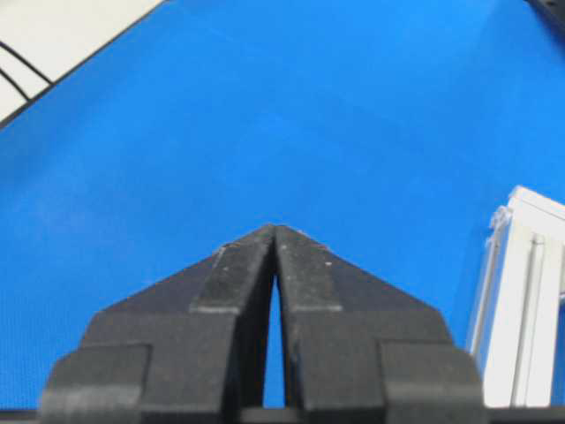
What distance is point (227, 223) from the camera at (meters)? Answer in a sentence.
Point (227, 223) is at a depth of 0.291 m.
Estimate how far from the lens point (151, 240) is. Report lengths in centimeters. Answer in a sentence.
From the viewpoint of this photo, point (151, 240) is 27.5 cm away.
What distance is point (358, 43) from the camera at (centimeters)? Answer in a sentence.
Relative to the camera, point (358, 43) sits at a depth of 43.1 cm.
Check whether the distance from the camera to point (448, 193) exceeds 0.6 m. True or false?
False.
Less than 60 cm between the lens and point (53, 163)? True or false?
True.
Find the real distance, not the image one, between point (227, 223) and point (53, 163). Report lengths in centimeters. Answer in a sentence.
Measured point to point, point (227, 223) and point (53, 163) are 9.5 cm apart.
